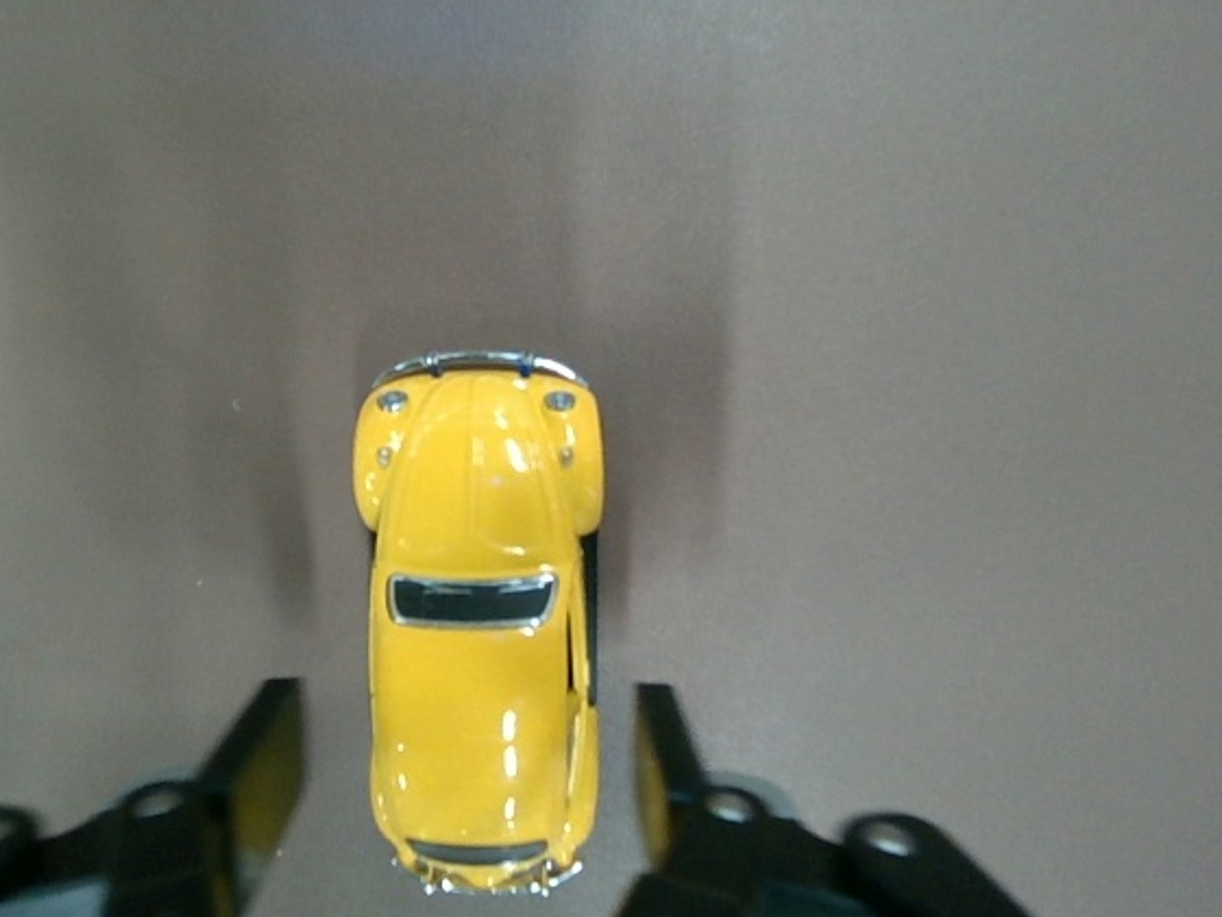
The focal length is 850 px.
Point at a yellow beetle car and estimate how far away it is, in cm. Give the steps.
Position in the image: (478, 445)
Edge pixels: (478, 353), (478, 891)
Apparent size = 891 - 353 = 538 px
True size ~ 10.3 cm
Distance = focal length * true size / apparent size = 850 * 10.3 / 538 = 16.3 cm
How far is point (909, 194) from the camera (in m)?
0.16
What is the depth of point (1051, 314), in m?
0.16
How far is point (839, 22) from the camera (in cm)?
15.7
